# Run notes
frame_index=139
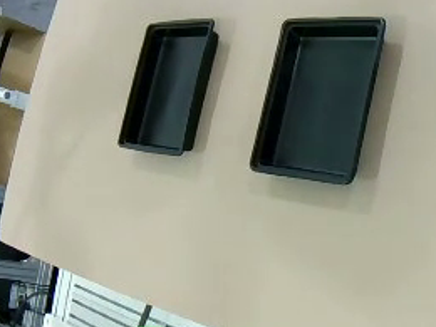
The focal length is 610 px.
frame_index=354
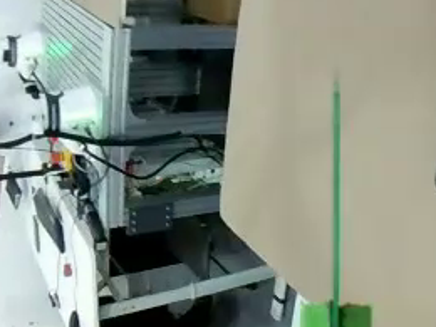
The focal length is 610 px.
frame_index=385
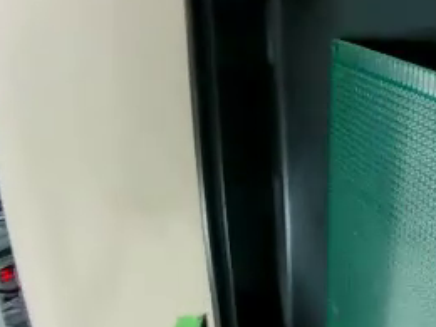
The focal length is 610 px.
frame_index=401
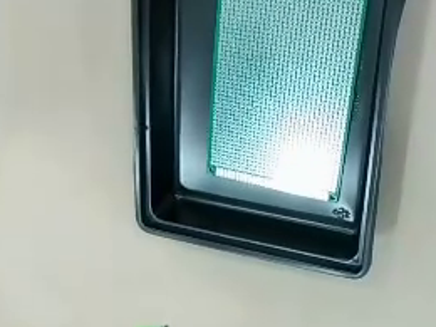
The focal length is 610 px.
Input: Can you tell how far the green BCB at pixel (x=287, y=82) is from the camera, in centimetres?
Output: Its depth is about 32cm.
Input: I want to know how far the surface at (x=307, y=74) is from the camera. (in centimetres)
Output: It's 31cm away.
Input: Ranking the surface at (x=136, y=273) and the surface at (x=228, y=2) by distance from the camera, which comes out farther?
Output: I think the surface at (x=136, y=273).
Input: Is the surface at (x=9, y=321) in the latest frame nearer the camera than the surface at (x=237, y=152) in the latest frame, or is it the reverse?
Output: The surface at (x=237, y=152) in the latest frame sits closer.
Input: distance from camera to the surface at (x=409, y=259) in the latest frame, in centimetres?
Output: Looks like 32cm.
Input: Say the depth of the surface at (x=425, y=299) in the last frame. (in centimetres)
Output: Somewhere near 33cm.
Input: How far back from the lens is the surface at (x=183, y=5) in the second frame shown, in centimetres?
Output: Its depth is about 200cm.
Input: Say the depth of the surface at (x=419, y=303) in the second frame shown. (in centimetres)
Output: Looks like 46cm.
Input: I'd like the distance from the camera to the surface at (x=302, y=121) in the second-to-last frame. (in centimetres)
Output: Depth: 21cm.
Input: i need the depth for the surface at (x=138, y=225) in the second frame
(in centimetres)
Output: The camera is 181cm from the surface at (x=138, y=225) in the second frame.
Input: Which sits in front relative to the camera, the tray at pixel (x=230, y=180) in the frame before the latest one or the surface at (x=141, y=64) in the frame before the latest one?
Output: The tray at pixel (x=230, y=180) in the frame before the latest one is the nearer one.
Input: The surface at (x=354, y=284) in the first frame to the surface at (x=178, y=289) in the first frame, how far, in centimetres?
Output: It's about 26cm.
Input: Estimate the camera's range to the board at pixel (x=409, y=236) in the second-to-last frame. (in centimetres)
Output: It's roughly 17cm from the lens.
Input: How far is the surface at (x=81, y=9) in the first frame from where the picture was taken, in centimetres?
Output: I'd say 108cm.
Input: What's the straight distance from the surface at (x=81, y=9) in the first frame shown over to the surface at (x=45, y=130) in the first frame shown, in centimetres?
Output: 23cm or so.
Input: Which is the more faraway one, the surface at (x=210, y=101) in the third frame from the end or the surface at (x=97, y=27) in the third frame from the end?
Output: That's the surface at (x=210, y=101) in the third frame from the end.
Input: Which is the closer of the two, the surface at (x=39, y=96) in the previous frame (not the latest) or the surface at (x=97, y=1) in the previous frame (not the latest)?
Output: The surface at (x=97, y=1) in the previous frame (not the latest) is closer to the camera.
